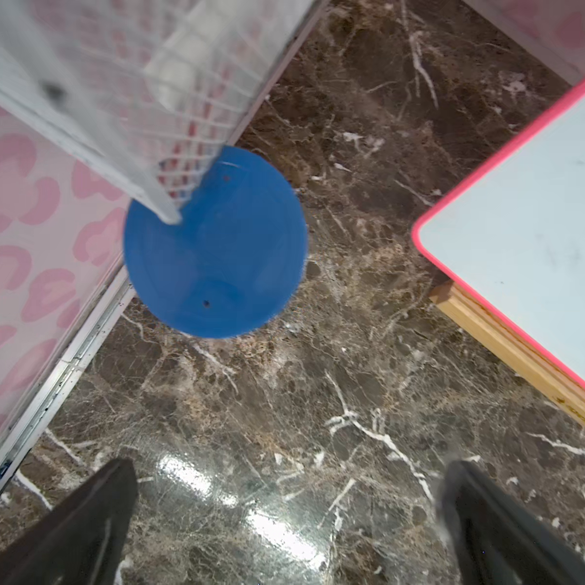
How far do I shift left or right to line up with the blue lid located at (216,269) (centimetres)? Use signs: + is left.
2.6

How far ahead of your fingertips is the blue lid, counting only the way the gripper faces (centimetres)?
4.7

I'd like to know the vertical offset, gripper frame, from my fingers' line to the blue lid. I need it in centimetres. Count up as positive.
4.1

